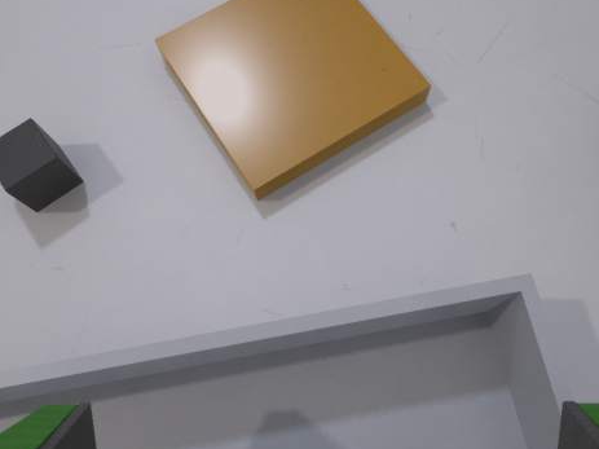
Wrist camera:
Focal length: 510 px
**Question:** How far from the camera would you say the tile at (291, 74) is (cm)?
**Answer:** 16.9

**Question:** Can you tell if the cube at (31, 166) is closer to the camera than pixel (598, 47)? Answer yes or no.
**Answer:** yes

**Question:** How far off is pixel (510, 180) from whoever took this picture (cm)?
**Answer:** 16.2

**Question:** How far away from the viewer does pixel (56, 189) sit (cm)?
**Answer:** 16.3

